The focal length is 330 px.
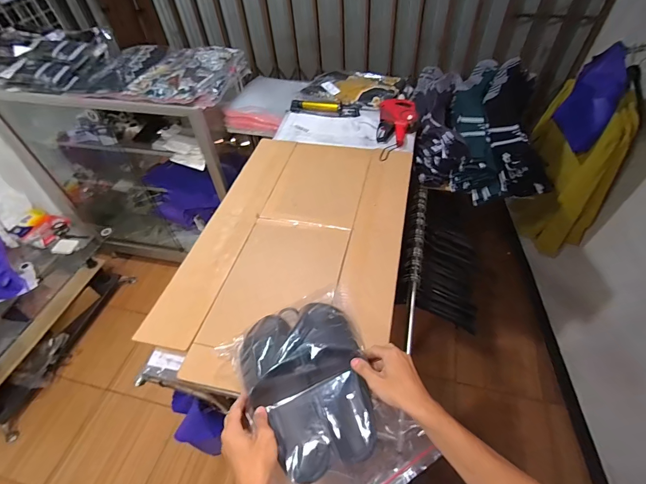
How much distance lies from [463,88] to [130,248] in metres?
1.947

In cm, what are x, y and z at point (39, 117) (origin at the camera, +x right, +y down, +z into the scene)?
(-116.3, -51.1, 142.4)

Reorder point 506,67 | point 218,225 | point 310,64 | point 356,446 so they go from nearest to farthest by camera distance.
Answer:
point 356,446 < point 218,225 < point 506,67 < point 310,64

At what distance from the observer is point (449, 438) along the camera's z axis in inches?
17.12

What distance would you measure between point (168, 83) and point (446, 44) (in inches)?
58.54

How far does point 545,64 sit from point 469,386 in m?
1.698

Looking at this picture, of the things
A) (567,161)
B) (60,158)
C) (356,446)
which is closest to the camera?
(356,446)

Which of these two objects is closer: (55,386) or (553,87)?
(55,386)

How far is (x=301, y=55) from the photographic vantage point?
211.4 centimetres

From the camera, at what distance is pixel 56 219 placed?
5.748 feet

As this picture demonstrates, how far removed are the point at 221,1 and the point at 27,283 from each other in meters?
1.857

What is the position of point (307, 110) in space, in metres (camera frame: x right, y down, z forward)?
(-0.053, -0.467, 1.195)

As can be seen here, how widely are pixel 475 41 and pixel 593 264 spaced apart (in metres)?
1.305

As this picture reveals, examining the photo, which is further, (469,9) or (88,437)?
(469,9)

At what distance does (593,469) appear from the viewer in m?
1.194

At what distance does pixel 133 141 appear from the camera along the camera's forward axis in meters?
1.521

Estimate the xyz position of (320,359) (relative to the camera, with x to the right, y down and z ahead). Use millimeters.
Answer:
(-4, 202, 564)

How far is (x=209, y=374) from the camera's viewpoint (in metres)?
0.626

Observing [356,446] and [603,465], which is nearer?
[356,446]

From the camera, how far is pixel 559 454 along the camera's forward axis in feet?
4.021

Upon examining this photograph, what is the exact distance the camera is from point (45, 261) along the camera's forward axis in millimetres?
1779

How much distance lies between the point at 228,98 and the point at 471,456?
144.4cm

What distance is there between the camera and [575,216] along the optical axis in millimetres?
1347
